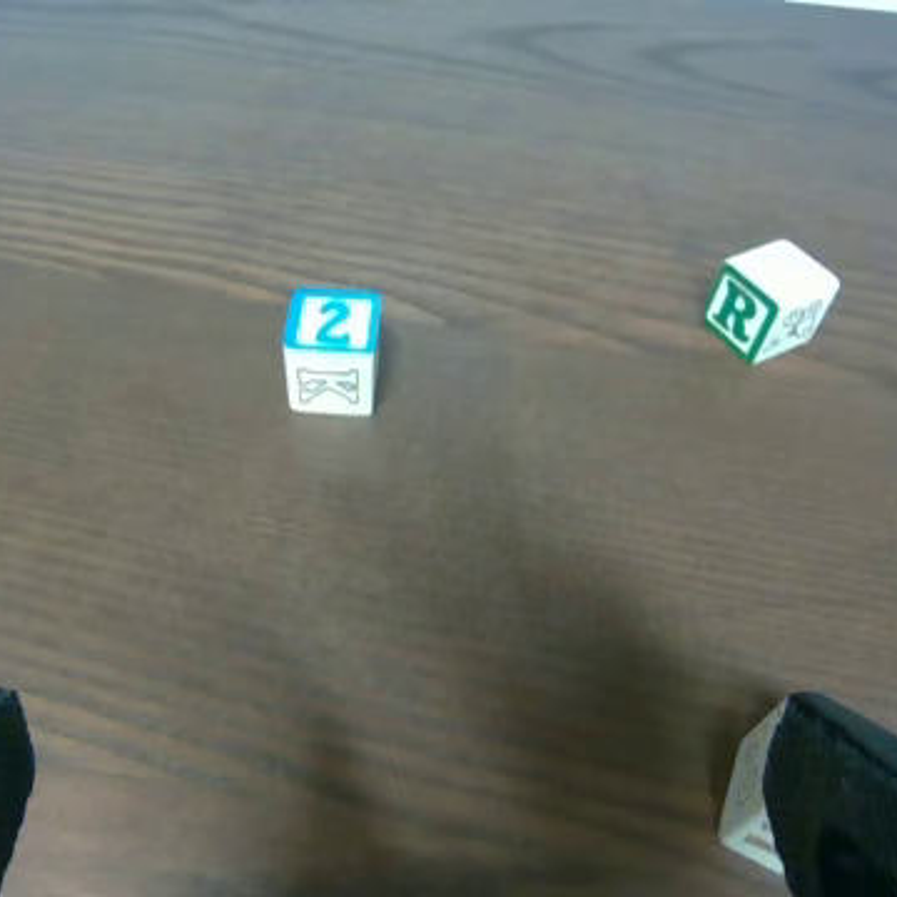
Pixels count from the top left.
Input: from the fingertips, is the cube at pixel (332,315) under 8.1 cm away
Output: No.
